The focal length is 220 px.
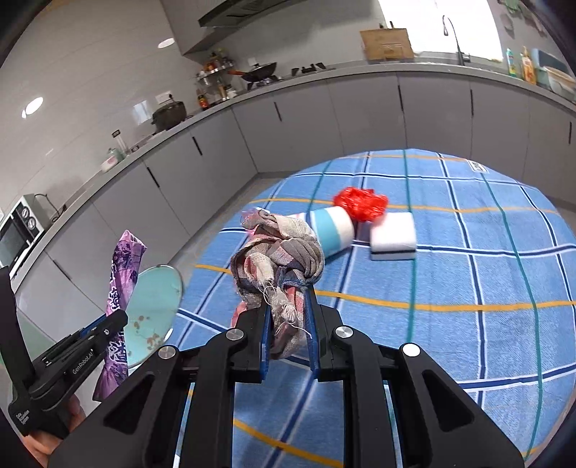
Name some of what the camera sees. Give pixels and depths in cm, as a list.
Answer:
- crumpled checked rag (281, 259): 11.6 cm
- white sponge (392, 236): 22.8 cm
- paper cup (331, 230): 24.1 cm
- red plastic wad (360, 203): 24.4 cm

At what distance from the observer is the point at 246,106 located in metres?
1.46

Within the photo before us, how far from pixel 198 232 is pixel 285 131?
96.0 cm

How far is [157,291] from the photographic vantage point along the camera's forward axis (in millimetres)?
413

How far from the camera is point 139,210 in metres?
1.09

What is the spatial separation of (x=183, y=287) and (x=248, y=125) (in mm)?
1589

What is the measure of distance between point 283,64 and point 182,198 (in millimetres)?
1456

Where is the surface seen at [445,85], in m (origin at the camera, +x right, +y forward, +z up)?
(0.844, 0.732, 0.800)

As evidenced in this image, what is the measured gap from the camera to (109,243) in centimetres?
95.5

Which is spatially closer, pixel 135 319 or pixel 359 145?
pixel 135 319

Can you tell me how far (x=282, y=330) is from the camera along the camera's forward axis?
98 mm

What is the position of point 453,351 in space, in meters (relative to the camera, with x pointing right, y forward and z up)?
(0.148, 0.134, -0.101)

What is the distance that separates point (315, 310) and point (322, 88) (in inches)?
55.36

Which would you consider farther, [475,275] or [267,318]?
[475,275]

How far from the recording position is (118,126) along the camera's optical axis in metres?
1.24

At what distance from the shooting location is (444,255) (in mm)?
211

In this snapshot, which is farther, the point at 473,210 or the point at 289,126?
the point at 289,126

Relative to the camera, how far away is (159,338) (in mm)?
427
